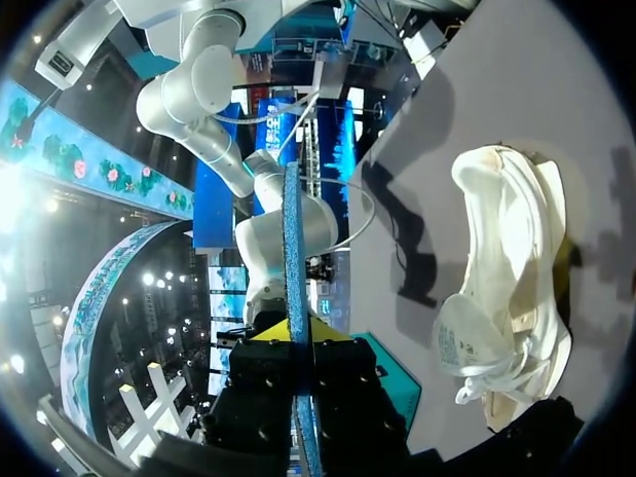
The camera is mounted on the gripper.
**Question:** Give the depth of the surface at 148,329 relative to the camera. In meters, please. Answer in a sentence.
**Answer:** Looking through the camera, the surface at 148,329 is about 3.66 m away.

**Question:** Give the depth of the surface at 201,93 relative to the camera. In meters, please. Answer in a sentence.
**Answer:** Looking through the camera, the surface at 201,93 is about 0.25 m away.

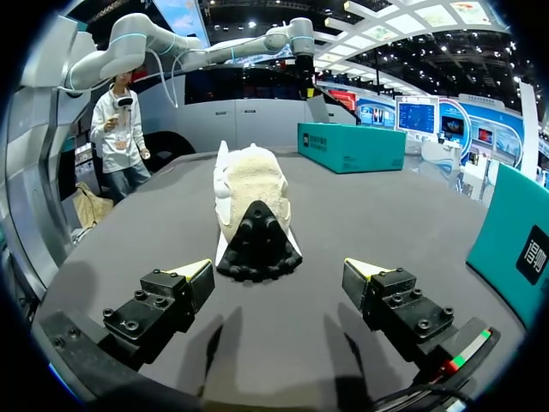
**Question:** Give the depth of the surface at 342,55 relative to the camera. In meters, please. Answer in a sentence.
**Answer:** Looking through the camera, the surface at 342,55 is about 4.24 m away.

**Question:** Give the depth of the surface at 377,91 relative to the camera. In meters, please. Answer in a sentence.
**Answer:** Looking through the camera, the surface at 377,91 is about 5.09 m away.

